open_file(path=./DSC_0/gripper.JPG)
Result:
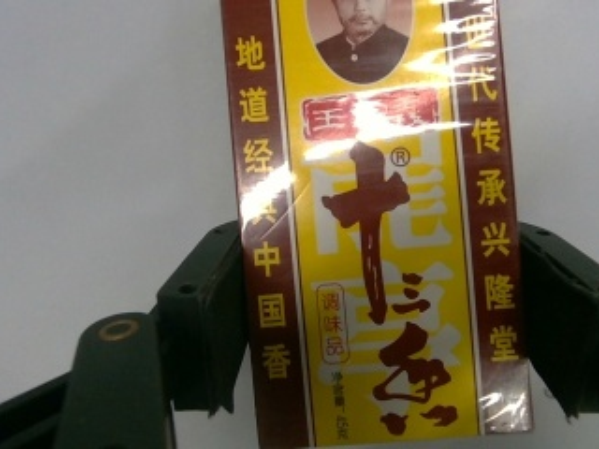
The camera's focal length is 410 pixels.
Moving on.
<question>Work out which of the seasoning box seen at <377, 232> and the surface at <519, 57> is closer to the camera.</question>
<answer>seasoning box seen at <377, 232></answer>
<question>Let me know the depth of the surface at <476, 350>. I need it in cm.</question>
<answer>7.4</answer>
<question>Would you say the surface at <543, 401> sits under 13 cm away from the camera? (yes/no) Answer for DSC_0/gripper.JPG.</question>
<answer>yes</answer>
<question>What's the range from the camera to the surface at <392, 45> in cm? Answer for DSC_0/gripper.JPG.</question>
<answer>7.7</answer>
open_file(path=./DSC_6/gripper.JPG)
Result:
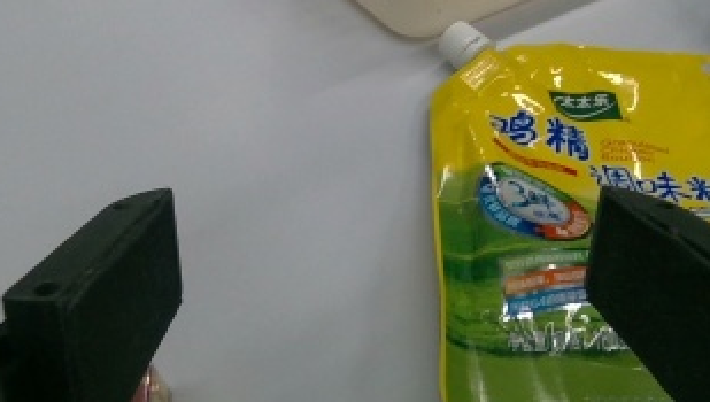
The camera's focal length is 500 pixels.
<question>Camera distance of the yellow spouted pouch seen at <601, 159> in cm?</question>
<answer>21.9</answer>
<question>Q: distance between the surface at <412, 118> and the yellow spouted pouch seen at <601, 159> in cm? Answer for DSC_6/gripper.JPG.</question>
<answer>8.3</answer>
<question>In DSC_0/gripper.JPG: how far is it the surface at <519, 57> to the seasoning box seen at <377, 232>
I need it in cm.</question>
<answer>6.7</answer>
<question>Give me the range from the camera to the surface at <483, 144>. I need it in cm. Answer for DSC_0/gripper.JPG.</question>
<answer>7.5</answer>
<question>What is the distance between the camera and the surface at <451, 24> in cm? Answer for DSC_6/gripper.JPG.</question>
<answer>26.8</answer>
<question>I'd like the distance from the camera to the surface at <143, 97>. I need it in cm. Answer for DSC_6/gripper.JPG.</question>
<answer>23.8</answer>
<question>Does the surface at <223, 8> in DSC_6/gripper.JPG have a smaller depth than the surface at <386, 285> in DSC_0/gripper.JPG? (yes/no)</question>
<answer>no</answer>
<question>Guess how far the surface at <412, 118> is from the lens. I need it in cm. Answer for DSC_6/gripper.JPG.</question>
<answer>23.7</answer>
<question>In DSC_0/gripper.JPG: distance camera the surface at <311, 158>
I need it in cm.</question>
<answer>7.9</answer>
